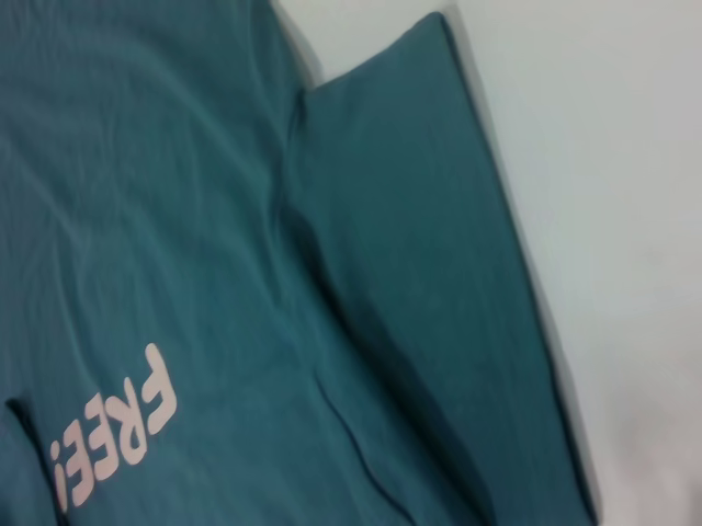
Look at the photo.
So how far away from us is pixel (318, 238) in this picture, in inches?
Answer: about 11.7 inches
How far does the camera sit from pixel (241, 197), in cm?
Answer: about 33.9 centimeters
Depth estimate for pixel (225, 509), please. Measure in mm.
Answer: about 338 millimeters
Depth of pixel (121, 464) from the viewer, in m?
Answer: about 0.415 meters
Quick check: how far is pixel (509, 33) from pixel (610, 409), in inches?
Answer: about 5.3 inches
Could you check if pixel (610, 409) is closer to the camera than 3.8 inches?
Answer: no
